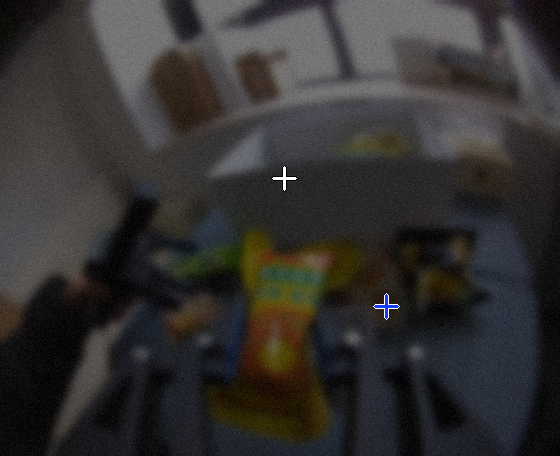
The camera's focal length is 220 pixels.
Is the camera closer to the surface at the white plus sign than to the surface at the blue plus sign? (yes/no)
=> No.
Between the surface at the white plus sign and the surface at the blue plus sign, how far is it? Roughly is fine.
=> distance from the surface at the blue plus sign to the surface at the white plus sign is roughly 0.16 m
